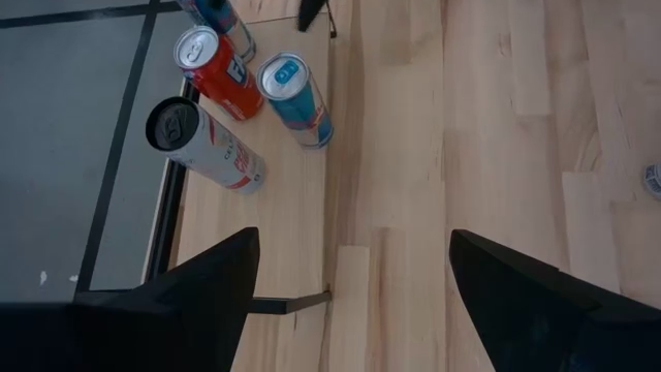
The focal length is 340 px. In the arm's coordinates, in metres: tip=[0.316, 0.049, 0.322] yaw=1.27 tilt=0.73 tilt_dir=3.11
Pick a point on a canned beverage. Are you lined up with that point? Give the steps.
Canned beverage: at (208, 60)
Spot straight below the gripper: (403, 294)
Offset right in the picture: about -0.182 m
Offset up in the picture: about 0.233 m
Picture right, in the arm's axes = (cos(yaw), sin(yaw)) = (cos(1.27), sin(1.27)) = (0.296, 0.955)
Picture up, in the arm's axes = (-sin(yaw), cos(yaw)) = (-0.955, 0.296)
Move = offset right * picture right + offset up * picture up = -0.182 * (0.296, 0.955) + 0.233 * (-0.955, 0.296) = (-0.276, -0.105) m
Goal = tip + move = (0.316, 0.049) + (-0.276, -0.105) = (0.040, -0.056) m
Distance to move = sqrt((-0.276)^2 + (-0.105)^2) = 0.295 m
Lined up (within 0.02 m)? 0.295 >= 0.02, so no
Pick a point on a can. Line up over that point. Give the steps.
Can: at (187, 134)
Spot straight below the gripper: (403, 294)
Offset right in the picture: about -0.173 m
Offset up in the picture: about 0.130 m
Picture right, in the arm's axes = (cos(yaw), sin(yaw)) = (cos(1.27), sin(1.27)) = (0.296, 0.955)
Picture up, in the arm's axes = (-sin(yaw), cos(yaw)) = (-0.955, 0.296)
Move = offset right * picture right + offset up * picture up = -0.173 * (0.296, 0.955) + 0.130 * (-0.955, 0.296) = (-0.175, -0.127) m
Goal = tip + move = (0.316, 0.049) + (-0.175, -0.127) = (0.141, -0.078) m
Distance to move = sqrt((-0.175)^2 + (-0.127)^2) = 0.216 m
Lined up already (within 0.02 m)? 0.216 >= 0.02, so no
